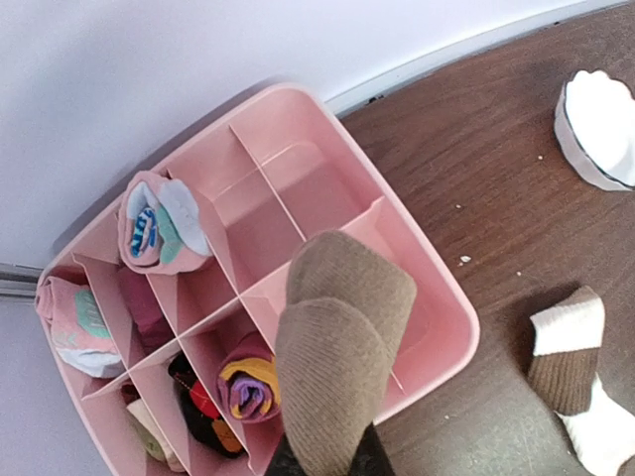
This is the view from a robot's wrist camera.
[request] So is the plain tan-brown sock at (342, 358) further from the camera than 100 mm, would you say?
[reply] no
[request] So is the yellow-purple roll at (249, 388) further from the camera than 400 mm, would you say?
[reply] no
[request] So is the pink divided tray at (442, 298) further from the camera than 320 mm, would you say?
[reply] no
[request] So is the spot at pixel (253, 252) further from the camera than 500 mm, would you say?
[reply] no
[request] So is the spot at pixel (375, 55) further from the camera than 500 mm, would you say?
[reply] no
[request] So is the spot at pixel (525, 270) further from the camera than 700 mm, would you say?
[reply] no
